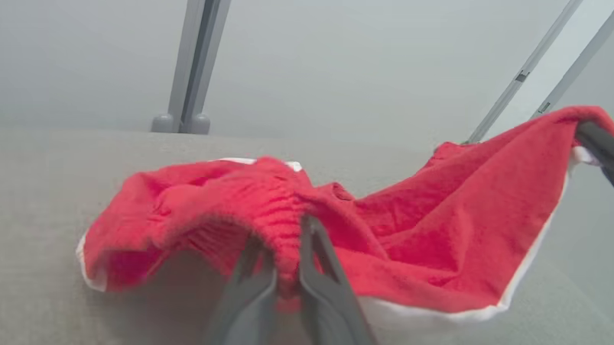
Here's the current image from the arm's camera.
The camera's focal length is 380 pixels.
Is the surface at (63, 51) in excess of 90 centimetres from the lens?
Nope
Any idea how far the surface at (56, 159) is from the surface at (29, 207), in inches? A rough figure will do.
About 3 inches, straight-line.
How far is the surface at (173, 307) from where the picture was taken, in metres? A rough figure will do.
Roughly 0.25 metres.
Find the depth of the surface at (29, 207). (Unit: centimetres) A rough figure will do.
27 centimetres.
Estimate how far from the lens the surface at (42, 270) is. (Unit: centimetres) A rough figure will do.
Estimated at 23 centimetres.
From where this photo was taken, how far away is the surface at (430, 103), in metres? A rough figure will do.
1.02 metres.
